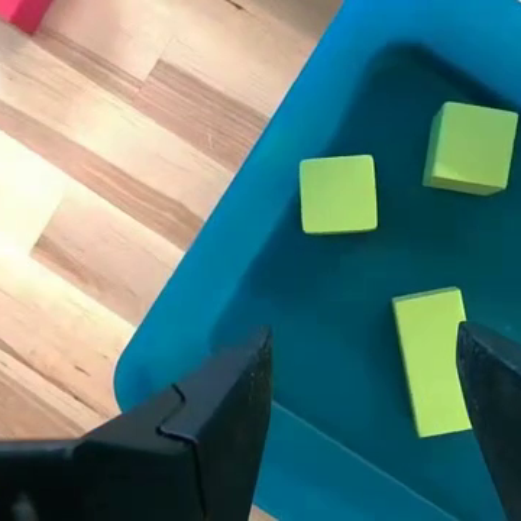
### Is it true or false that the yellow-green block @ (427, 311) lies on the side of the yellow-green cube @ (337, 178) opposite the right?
false

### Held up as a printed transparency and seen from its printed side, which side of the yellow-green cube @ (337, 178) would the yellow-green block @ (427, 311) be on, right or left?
right

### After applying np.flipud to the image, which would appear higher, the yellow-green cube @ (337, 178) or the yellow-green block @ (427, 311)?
the yellow-green block

